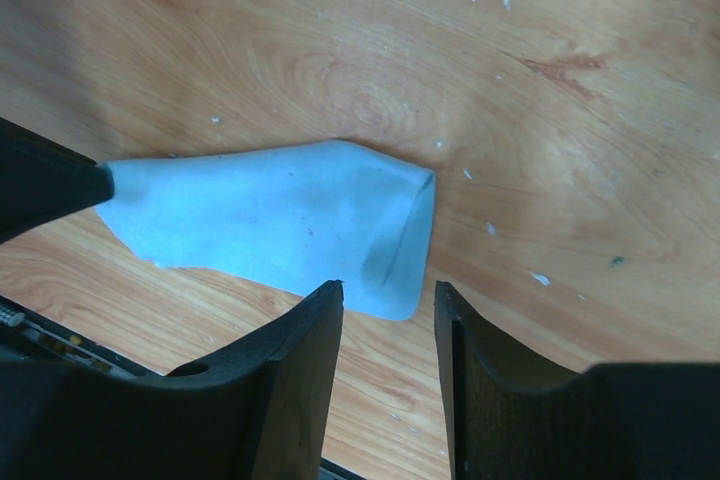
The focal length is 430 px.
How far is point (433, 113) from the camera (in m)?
0.14
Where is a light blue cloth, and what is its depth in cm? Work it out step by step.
Location: (294, 217)
Endpoints: (110, 171), (428, 244)
Size in the image = √((428 - 110)² + (244 - 171)²) = 326 px
True size ≈ 12.9 cm
Distance = focal length × true size / size in the image = 430 × 12.9 / 326 = 17.0 cm
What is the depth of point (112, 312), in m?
0.21
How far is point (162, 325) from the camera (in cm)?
20.4
